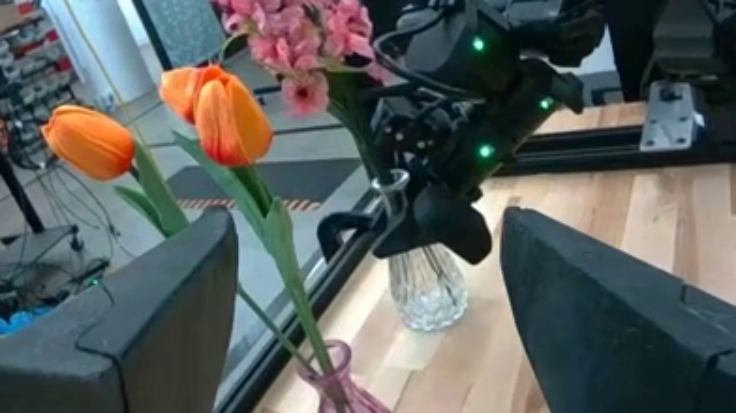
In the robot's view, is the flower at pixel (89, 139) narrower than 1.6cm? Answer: nope
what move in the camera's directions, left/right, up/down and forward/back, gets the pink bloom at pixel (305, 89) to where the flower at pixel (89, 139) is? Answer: 10.4cm left, then 3.3cm down, then 13.1cm back
